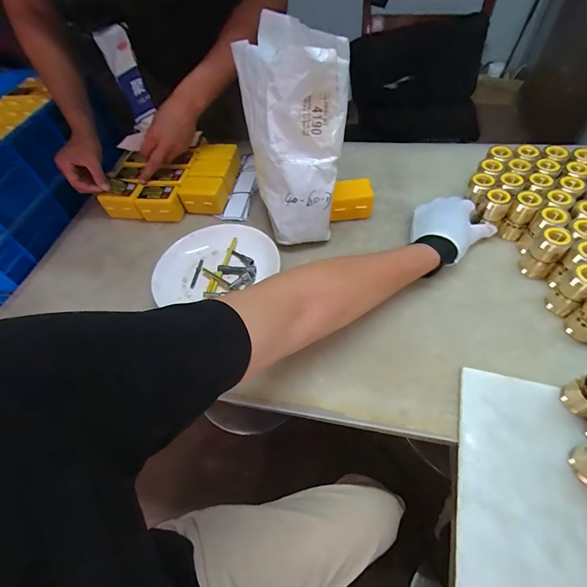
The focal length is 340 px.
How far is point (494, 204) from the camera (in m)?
0.52
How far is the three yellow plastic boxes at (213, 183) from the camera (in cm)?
69.3
